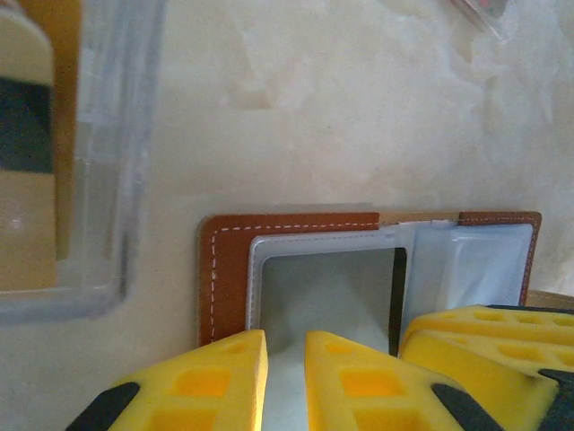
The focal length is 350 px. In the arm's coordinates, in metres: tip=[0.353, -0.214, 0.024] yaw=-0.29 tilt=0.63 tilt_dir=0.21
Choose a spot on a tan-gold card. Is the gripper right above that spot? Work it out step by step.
Tan-gold card: pixel (36, 153)
Spot straight below the gripper: (274, 339)
Gap right in the picture: about -0.051 m
Gap up in the picture: about 0.051 m
Picture right, in the arm's axes = (cos(yaw), sin(yaw)) = (cos(-0.29), sin(-0.29)) = (0.958, -0.286)
Picture up, in the arm's axes = (-sin(yaw), cos(yaw)) = (0.286, 0.958)
Move = gap right * picture right + gap up * picture up = -0.051 * (0.958, -0.286) + 0.051 * (0.286, 0.958) = (-0.034, 0.063) m
New position = tip + move = (0.353, -0.214) + (-0.034, 0.063) = (0.319, -0.151) m
Distance to move = sqrt((-0.034)^2 + 0.063^2) = 0.072 m
Lined up (within 0.02 m)? 0.072 >= 0.02, so no
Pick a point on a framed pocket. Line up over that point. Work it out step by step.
Framed pocket: pixel (327, 292)
Spot straight below the gripper: (274, 339)
Gap right in the picture: about 0.018 m
Gap up in the picture: about 0.011 m
Picture right, in the arm's axes = (cos(yaw), sin(yaw)) = (cos(-0.29), sin(-0.29)) = (0.958, -0.286)
Picture up, in the arm's axes = (-sin(yaw), cos(yaw)) = (0.286, 0.958)
Move = gap right * picture right + gap up * picture up = 0.018 * (0.958, -0.286) + 0.011 * (0.286, 0.958) = (0.020, 0.005) m
New position = tip + move = (0.353, -0.214) + (0.020, 0.005) = (0.373, -0.209) m
Distance to move = sqrt(0.020^2 + 0.005^2) = 0.021 m
Lined up before moving (within 0.02 m)? 0.021 >= 0.02, so no
